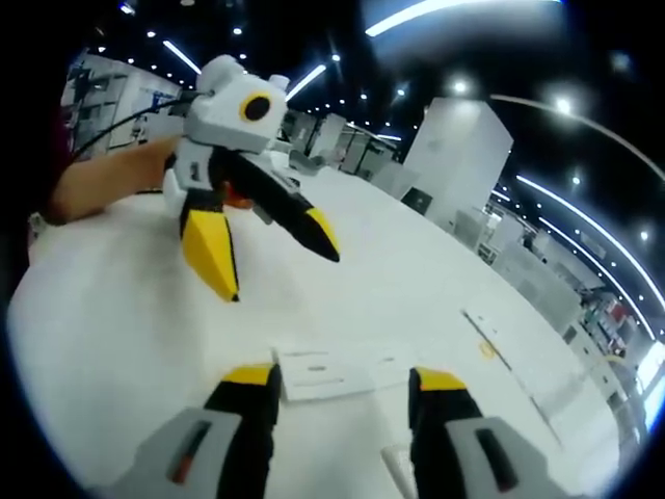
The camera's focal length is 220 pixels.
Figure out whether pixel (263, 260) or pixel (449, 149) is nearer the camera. pixel (263, 260)
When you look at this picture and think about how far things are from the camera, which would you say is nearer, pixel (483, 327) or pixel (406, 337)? pixel (406, 337)
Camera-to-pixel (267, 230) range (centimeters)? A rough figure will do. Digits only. 28
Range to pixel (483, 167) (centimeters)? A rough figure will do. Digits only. 242
